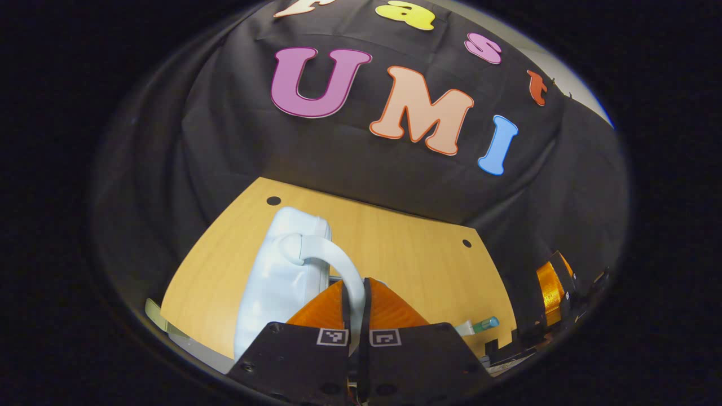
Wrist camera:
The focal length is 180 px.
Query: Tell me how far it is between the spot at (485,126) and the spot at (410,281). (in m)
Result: 0.676 m
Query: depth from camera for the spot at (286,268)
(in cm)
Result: 14.6 cm
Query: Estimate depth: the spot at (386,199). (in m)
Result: 0.723 m
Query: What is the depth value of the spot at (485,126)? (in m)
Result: 0.496 m
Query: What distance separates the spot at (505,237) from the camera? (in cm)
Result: 70.8 cm
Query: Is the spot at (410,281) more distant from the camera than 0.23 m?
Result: yes
